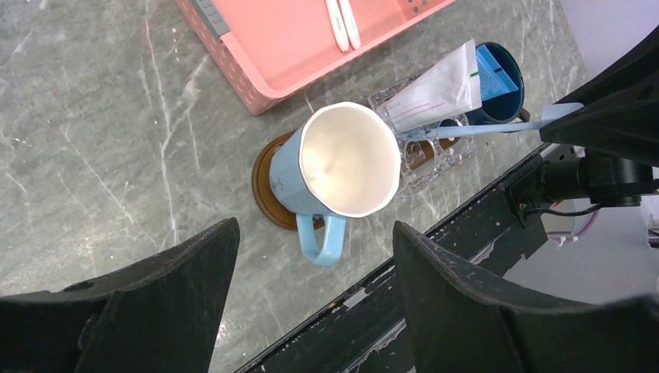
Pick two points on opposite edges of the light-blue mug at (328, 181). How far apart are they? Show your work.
Actual size ~ 10.5 cm
Edges: (296, 218), (382, 121)
Size in pixels = sqrt((382 - 296)**2 + (218 - 121)**2) = 130 px
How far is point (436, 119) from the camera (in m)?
0.26
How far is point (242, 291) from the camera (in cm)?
32.9
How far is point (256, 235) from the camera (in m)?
0.34
